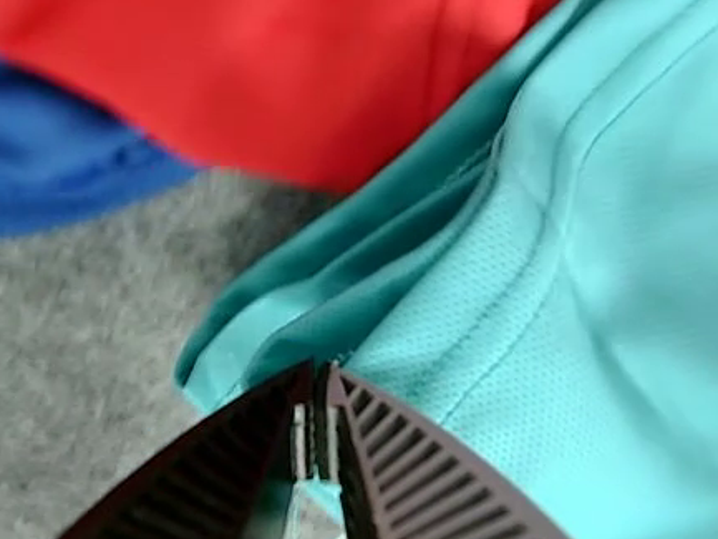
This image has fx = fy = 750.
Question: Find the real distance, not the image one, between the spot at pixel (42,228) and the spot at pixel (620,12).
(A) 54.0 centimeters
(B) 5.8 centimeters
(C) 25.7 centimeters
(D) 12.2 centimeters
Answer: (D)

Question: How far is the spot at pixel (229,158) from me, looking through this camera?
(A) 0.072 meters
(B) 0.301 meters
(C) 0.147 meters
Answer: (C)

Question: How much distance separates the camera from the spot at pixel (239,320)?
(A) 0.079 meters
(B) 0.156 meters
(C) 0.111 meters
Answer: (B)

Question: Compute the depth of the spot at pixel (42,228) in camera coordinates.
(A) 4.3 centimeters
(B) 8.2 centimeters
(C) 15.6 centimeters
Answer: (C)

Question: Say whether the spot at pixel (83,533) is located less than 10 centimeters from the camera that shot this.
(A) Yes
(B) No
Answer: (A)

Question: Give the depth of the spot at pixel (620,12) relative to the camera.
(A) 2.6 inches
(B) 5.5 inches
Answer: (B)

